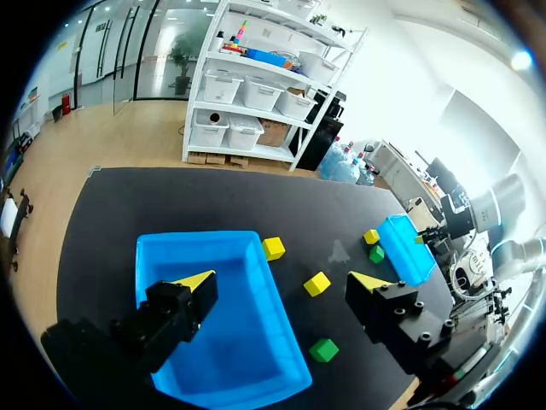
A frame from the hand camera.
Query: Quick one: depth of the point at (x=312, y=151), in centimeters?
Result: Depth: 184 centimeters.
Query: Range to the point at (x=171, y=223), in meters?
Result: Depth: 0.27 meters.
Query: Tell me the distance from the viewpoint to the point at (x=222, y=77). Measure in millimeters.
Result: Approximately 970 millimeters.
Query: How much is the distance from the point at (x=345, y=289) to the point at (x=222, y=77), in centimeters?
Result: Close to 138 centimeters.
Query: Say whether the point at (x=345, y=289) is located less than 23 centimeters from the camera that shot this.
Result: No.
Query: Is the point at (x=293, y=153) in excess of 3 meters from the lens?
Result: No.
